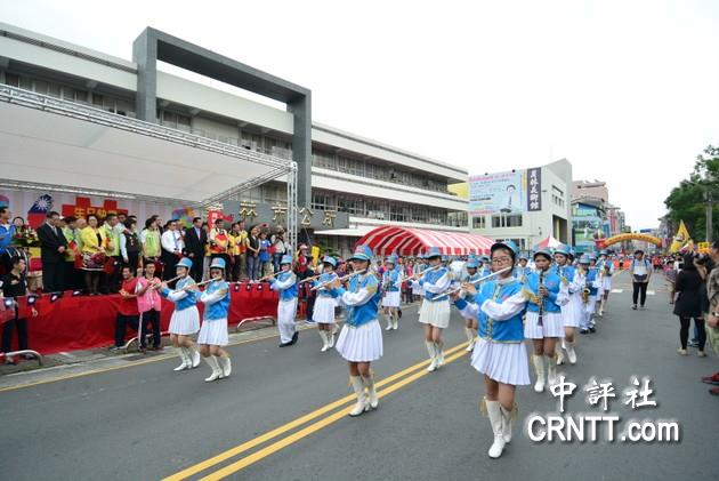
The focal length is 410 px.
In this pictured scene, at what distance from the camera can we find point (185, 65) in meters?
23.8

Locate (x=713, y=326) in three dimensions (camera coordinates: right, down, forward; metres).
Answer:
(4.46, 1.08, 5.22)

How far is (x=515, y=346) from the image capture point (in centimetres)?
404

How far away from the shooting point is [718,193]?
110 feet

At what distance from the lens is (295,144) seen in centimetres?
3098

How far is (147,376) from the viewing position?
22.7 feet

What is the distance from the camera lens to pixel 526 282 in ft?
13.5

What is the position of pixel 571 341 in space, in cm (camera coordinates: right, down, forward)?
(373, 177, 731)

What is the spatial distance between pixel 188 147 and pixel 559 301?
10.6 meters

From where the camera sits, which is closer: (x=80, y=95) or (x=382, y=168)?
(x=80, y=95)

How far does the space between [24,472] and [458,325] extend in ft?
33.2

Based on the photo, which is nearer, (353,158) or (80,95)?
(80,95)

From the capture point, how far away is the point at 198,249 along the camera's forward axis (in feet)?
40.8

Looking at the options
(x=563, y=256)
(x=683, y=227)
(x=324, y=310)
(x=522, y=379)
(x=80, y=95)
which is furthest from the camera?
(x=683, y=227)

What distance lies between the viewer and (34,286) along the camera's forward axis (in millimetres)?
11125

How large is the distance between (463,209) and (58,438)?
53.7m

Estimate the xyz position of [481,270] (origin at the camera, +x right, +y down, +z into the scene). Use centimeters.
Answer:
(350, 85, 1194)

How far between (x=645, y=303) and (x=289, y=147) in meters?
24.8

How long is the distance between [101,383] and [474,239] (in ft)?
72.9

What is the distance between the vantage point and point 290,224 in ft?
48.9

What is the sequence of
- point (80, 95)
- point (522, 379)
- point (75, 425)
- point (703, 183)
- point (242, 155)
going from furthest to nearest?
1. point (703, 183)
2. point (80, 95)
3. point (242, 155)
4. point (75, 425)
5. point (522, 379)

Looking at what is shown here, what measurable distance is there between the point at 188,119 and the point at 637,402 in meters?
27.0
